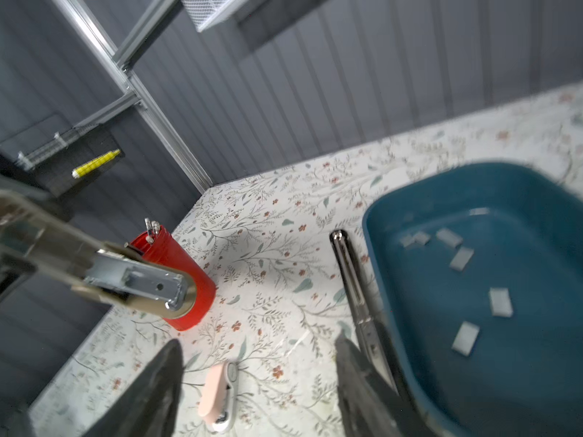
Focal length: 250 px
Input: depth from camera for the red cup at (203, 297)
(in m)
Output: 0.423 m
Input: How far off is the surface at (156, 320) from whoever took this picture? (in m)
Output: 0.477 m
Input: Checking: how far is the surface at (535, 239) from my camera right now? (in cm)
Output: 28.1 cm
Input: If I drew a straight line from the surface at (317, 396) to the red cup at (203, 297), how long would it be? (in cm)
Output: 24.6 cm
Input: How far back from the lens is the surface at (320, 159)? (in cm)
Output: 63.3 cm
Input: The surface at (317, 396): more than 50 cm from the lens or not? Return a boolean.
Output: false
